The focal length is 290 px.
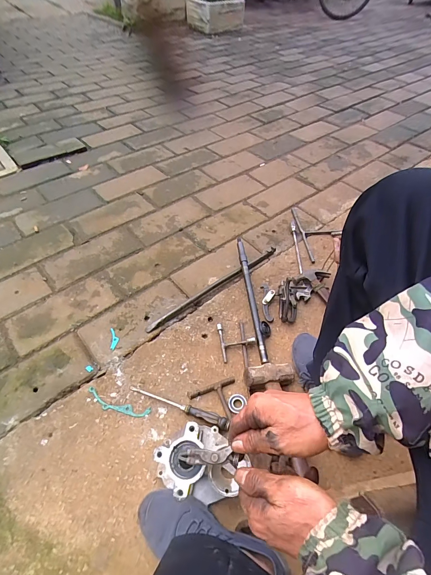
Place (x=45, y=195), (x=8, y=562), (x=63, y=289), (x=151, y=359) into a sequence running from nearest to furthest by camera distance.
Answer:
(x=8, y=562) < (x=151, y=359) < (x=63, y=289) < (x=45, y=195)

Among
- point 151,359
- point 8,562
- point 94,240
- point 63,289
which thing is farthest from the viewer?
point 94,240

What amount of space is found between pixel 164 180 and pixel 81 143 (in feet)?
1.82

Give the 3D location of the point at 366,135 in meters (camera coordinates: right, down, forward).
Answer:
(1.075, -1.081, 2.082)

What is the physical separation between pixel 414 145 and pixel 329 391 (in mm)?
2170

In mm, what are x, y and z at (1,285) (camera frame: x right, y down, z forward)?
(-646, -5, 883)

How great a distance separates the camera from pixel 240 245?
0.98 meters

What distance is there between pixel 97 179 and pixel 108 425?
108.3 centimetres

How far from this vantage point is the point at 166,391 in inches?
27.41

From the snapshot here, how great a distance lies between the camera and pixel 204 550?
41.5 centimetres

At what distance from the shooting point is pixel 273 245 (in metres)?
1.07

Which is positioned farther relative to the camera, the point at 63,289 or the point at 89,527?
the point at 63,289

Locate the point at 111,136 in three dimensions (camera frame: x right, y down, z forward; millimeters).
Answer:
(-613, -891, 1726)

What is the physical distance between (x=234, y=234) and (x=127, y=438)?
2.485 feet

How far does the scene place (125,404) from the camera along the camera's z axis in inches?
26.47

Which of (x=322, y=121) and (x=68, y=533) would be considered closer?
(x=68, y=533)

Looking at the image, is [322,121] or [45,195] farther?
[322,121]

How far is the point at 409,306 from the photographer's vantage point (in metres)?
0.30

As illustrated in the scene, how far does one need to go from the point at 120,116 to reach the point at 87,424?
78.41 inches

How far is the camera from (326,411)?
284mm

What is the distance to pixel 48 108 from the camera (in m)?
1.90

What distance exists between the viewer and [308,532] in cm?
24.6

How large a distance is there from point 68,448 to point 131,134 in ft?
5.67
